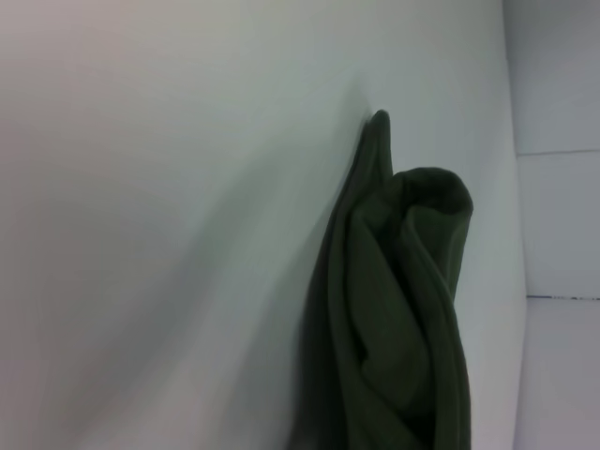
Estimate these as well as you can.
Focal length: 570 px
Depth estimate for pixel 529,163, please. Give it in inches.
40.8 inches
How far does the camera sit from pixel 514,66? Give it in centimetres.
92.8 centimetres
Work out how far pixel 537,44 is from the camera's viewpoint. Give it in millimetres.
894 millimetres
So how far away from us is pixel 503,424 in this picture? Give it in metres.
0.863 metres
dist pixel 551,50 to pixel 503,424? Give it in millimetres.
576 millimetres
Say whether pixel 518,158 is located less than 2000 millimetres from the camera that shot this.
Yes
